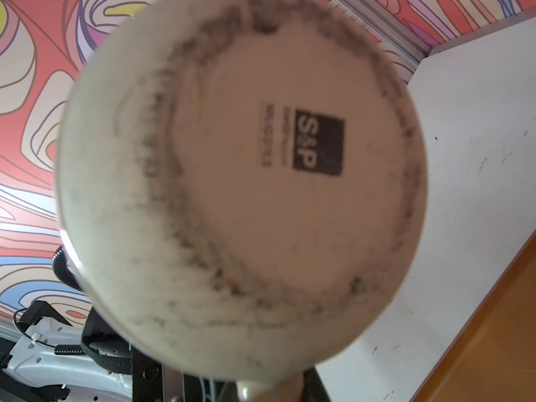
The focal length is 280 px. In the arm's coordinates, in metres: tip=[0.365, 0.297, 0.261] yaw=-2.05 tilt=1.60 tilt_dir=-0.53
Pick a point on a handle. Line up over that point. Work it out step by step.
Handle: pixel (268, 395)
Spot straight below the gripper: below the image
Offset right in the image: about 0.018 m
Offset up in the image: about -0.020 m, after correcting for the viewing angle (in raw pixels, the point is above the landing spot)
Image right, in the arm's axes = (cos(yaw), sin(yaw)) = (cos(-2.05), sin(-2.05)) = (-0.461, -0.887)
Image up, in the arm's axes = (-sin(yaw), cos(yaw)) = (0.887, -0.461)
Move = offset right * image right + offset up * image up = 0.018 * (-0.461, -0.887) + (-0.020) * (0.887, -0.461) = (-0.026, -0.007) m
Goal = tip + move = (0.365, 0.297) + (-0.026, -0.007) = (0.339, 0.290) m
Length of the move = sqrt((-0.026)^2 + (-0.007)^2) = 0.027 m
Lined up already (within 0.02 m)? 0.027 >= 0.02, so no
